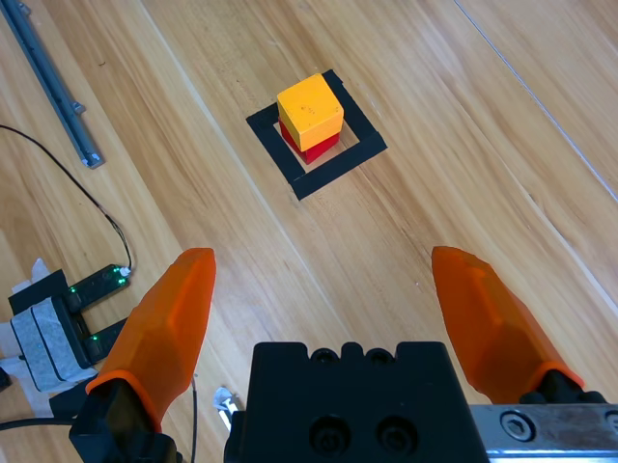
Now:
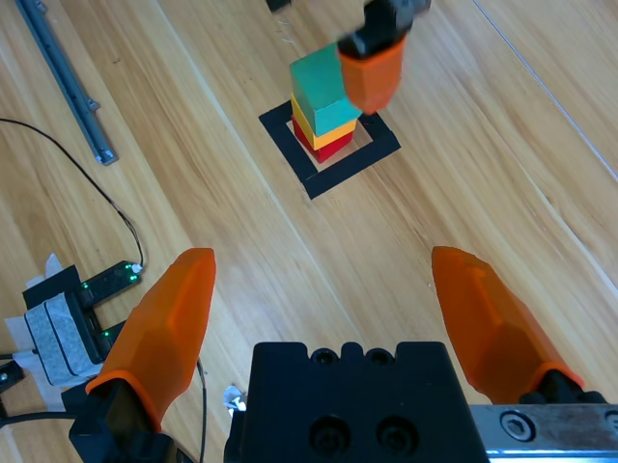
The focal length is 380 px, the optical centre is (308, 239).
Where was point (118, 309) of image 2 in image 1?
[106, 312]
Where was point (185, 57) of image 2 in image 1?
[172, 59]
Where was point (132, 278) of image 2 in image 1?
[121, 281]
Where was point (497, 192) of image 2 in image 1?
[482, 191]
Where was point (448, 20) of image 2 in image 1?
[432, 22]
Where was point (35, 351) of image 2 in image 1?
[22, 357]
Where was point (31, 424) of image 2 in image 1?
[18, 432]
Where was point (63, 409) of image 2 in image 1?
[51, 415]
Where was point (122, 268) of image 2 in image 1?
[110, 272]
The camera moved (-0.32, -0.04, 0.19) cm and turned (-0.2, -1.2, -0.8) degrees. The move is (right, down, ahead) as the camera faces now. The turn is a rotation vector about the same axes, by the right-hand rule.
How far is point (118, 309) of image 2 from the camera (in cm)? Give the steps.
Match in image 1: (106, 312)
Lens distortion: small
With the camera's turn undone = (106, 312) rotated by (0.2, 1.2, 0.8) degrees = (115, 307)
Disparity in x = 115 - 118 = -3 px, too small to triangulate
Estimated depth ≈ 35.3 cm
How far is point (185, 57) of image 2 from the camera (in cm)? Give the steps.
Match in image 1: (172, 59)
Lens distortion: small
With the camera's turn undone = (172, 59) rotated by (0.2, 1.2, 0.8) degrees = (183, 57)
Disparity in x = 183 - 185 = -2 px, too small to triangulate
Estimated depth ≈ 39.5 cm
